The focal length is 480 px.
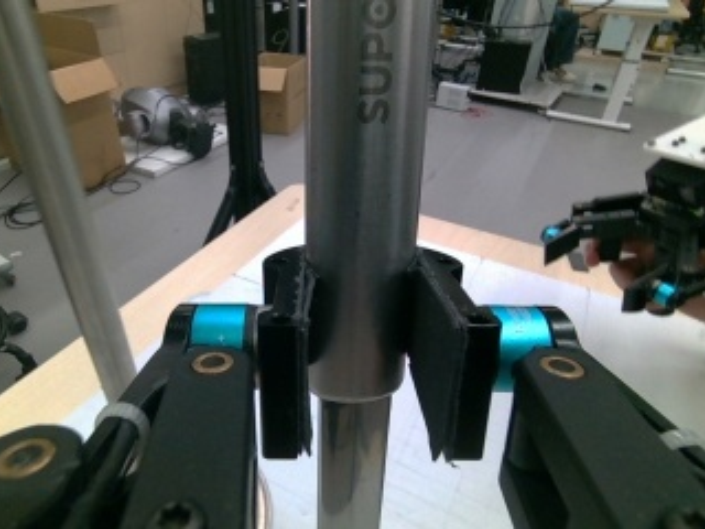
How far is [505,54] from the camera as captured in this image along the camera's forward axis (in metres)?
3.300

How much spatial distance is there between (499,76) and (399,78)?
12.036ft

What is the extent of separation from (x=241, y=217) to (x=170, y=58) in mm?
1922

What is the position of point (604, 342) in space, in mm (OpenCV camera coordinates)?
(266, 83, 530)

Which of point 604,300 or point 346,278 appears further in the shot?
point 604,300

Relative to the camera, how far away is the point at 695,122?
0.401m

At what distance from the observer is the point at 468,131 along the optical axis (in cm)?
292.4

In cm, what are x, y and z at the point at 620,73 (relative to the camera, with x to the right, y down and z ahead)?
(165.9, -118.9, 311.9)

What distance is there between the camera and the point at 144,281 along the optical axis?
154.4cm

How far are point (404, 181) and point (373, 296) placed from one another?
0.021m

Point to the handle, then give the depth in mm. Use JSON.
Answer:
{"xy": [366, 199], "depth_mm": 85}

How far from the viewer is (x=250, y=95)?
55.08 inches

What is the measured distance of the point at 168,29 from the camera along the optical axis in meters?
2.788

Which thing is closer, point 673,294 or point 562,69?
point 673,294

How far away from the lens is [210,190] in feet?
6.938

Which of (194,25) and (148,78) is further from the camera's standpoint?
(194,25)

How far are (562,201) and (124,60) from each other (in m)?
2.399

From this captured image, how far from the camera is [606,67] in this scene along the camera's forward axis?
14.120 ft
